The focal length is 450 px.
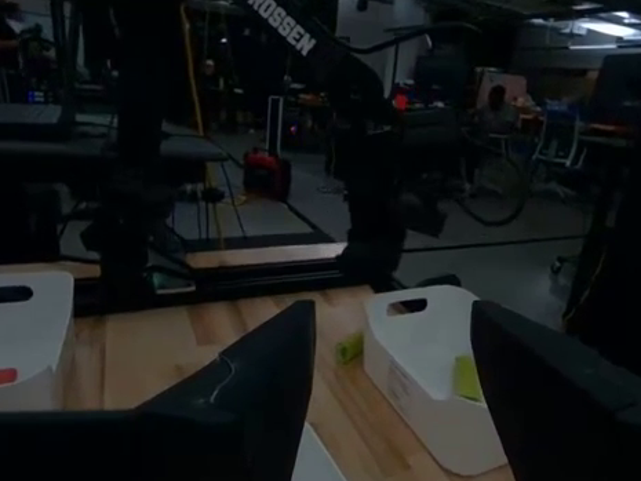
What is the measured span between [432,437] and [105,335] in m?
0.38

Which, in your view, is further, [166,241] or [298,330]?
[166,241]

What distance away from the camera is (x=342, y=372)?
491 millimetres

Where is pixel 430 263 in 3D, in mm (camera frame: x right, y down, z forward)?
(788, 167, 3132)

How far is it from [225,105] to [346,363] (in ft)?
17.27

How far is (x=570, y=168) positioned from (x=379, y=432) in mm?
5184

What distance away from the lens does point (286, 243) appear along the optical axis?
3.26 m

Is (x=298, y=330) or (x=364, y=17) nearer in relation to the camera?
(x=298, y=330)

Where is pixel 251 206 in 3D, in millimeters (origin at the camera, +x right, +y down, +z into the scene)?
(-590, -299, 3961)

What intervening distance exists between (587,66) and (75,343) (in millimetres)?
5928

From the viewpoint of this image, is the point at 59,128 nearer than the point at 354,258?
No

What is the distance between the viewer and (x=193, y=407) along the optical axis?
6.0 centimetres

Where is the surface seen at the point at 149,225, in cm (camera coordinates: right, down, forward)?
(-20.7, -1.8, 56.2)

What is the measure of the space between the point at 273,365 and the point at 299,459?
0.834 ft

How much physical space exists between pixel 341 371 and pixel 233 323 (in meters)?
0.16

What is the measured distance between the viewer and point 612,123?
2599 millimetres

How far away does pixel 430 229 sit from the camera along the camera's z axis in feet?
1.64

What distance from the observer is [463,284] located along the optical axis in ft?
9.34

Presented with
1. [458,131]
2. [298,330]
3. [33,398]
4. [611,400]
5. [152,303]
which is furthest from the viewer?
[152,303]

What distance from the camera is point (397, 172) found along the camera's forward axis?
482mm

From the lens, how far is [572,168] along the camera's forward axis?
4.70 metres

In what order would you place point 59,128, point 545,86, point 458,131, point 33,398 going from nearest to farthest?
point 33,398
point 458,131
point 59,128
point 545,86

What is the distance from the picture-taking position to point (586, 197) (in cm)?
470.7
